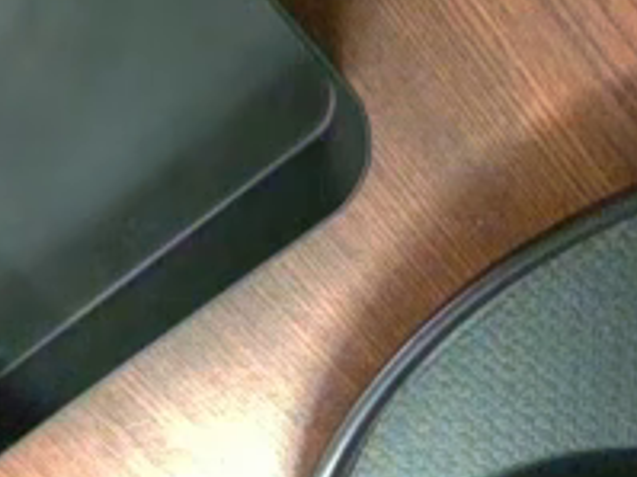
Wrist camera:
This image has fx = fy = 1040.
| closest between the point at x=193, y=376 and the point at x=369, y=27 | The point at x=369, y=27 |
| the point at x=222, y=446 vs the point at x=430, y=72 nearer | The point at x=430, y=72 |
| the point at x=593, y=369 z distance from camera | 13.4 inches |
